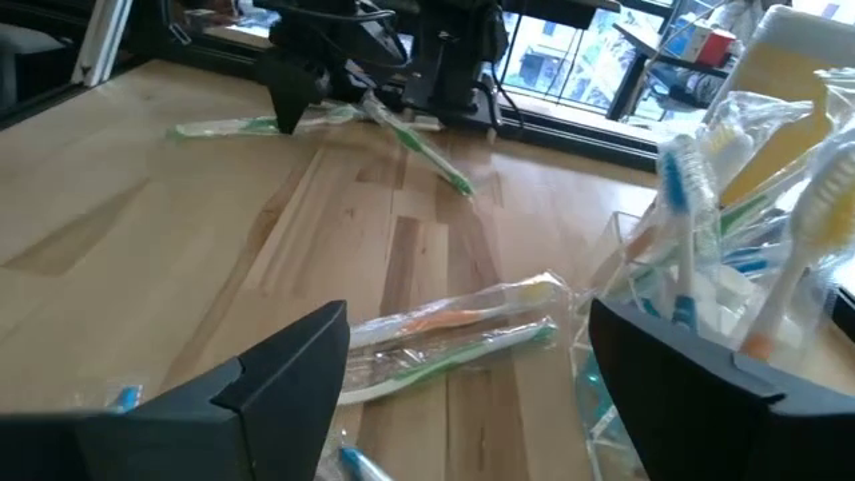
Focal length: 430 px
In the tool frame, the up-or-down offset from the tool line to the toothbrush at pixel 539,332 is 103 mm down.
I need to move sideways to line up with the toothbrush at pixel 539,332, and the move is 58 mm to the right.
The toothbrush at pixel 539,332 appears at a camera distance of 289 mm.
